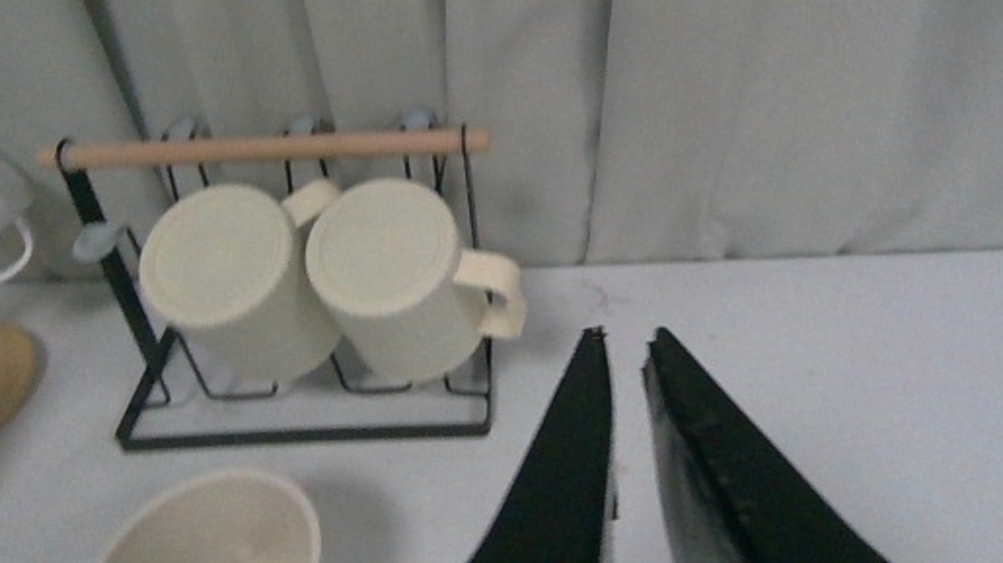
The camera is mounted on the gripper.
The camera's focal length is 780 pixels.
How wide should I open the fingers to get around the cup at [388, 267]? No need to be exact.
7 centimeters

distance from camera to the rack? No need to be exact.
48 centimeters

Report the depth value at the cup at [388, 267]. No need to be exact.
37 centimeters

